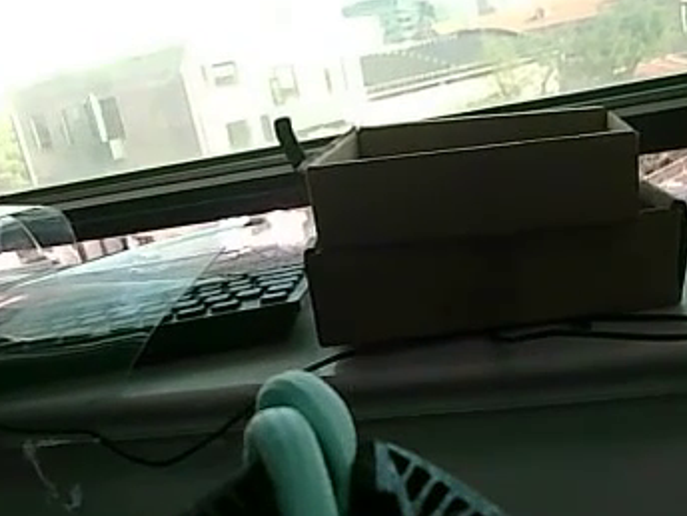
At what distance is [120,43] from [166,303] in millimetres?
410

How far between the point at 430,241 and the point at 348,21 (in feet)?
1.427

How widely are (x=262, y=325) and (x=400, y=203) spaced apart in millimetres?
116

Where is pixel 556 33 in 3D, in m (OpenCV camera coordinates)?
(0.180, -0.189, 0.771)

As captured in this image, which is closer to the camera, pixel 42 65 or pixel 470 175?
pixel 470 175

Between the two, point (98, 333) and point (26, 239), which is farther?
point (26, 239)

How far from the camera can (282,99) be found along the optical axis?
2.756 ft

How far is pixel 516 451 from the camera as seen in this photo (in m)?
0.421

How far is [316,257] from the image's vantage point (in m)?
0.423

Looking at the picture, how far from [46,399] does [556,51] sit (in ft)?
1.673

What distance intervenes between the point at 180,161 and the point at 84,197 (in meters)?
0.099

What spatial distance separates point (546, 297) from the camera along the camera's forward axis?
1.380 ft

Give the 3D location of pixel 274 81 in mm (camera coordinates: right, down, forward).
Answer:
(-62, -160, 835)

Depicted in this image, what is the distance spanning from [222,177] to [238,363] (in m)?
0.411

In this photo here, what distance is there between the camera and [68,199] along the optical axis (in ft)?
2.940

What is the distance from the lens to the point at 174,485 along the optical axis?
1.582 ft

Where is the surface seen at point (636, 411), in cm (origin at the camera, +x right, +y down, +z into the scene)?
(13.1, 6.8, 39.8)

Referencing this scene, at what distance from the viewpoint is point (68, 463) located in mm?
497

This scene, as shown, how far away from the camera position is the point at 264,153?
0.861 metres

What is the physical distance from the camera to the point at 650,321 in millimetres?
410

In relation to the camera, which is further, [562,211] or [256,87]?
[256,87]
